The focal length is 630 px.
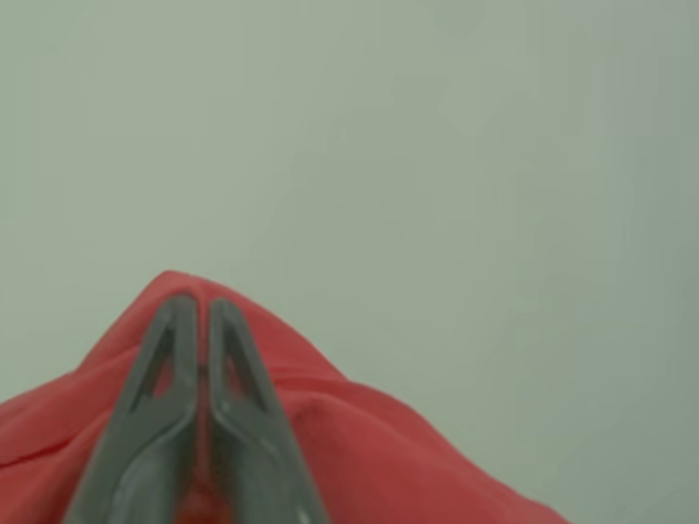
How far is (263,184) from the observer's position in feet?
2.253

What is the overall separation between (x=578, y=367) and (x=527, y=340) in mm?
84

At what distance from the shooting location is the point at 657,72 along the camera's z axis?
2.748 feet

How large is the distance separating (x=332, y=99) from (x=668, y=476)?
26.02 inches

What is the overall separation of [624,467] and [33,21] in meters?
0.867

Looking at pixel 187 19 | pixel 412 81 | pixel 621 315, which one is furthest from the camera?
pixel 621 315

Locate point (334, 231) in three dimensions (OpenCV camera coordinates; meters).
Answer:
(-0.018, -0.032, 0.693)

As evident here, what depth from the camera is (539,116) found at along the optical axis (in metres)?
0.784

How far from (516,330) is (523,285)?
0.053 meters

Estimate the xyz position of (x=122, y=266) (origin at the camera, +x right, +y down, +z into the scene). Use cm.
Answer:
(-22.2, 0.4, 59.3)

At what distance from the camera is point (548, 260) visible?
801 mm

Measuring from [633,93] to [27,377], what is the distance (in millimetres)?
751

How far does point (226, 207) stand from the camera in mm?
661

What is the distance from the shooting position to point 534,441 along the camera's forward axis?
82.1 cm

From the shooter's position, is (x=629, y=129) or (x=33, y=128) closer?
(x=33, y=128)

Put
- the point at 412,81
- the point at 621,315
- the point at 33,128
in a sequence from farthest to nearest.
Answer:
1. the point at 621,315
2. the point at 412,81
3. the point at 33,128

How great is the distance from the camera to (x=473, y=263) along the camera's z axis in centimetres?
76.9

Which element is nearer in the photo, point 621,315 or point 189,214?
point 189,214

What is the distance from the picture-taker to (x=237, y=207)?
0.669 metres

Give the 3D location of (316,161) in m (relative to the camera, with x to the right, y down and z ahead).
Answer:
(-0.037, -0.107, 0.690)

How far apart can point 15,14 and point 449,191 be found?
49.0cm

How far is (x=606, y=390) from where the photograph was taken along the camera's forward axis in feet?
2.818
